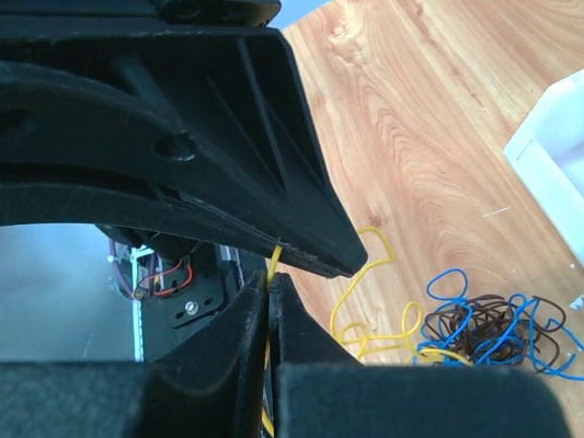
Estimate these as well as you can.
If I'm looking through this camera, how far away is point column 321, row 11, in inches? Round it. About 25in from the camera.
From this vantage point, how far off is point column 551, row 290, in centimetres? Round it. About 34cm from the camera.
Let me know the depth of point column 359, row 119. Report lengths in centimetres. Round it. Around 51cm.
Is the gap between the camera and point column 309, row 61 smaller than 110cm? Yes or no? yes
